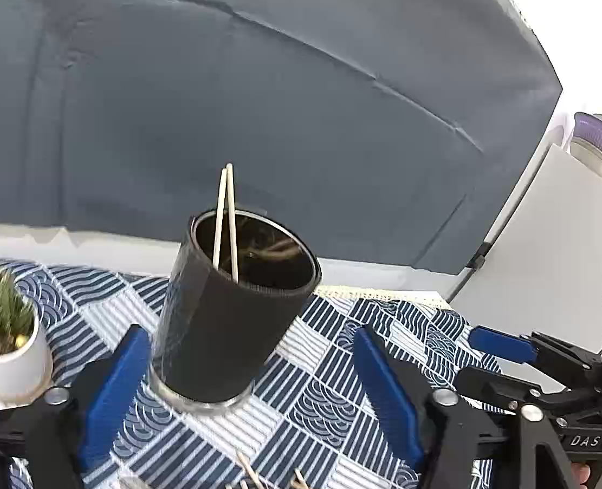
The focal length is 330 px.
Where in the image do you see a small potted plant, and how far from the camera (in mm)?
(1, 356), 149 mm

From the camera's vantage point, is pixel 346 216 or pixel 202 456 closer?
pixel 202 456

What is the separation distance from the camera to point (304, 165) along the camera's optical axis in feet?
1.476

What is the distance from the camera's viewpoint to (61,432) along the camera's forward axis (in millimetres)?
54

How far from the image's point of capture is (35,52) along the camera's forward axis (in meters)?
0.215

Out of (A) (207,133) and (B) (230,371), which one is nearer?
(B) (230,371)

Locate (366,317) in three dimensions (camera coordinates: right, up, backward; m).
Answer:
(0.104, -0.114, -0.513)

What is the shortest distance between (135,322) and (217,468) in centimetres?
17.2

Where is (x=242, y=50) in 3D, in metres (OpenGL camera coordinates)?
(-0.057, 0.212, -0.316)

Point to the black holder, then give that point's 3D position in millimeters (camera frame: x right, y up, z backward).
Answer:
(228, 319), at (-47, -50, -214)

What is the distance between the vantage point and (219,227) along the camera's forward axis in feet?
0.838

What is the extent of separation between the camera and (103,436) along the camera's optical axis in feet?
0.217

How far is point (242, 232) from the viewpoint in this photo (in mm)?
281

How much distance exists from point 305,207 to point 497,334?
1.110 feet

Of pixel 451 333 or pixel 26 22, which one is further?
pixel 451 333

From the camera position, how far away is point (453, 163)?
1.892 feet

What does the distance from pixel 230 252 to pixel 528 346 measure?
25.6 cm

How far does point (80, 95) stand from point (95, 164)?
87 millimetres

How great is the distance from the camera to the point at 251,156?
1.340ft
